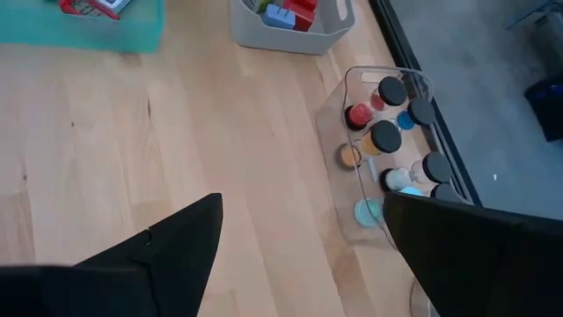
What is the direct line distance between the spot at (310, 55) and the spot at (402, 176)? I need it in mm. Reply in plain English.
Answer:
Around 264 mm.
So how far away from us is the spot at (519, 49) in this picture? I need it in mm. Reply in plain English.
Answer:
The depth is 2499 mm.
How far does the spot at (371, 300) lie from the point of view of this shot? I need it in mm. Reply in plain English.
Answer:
Roughly 416 mm from the viewpoint.
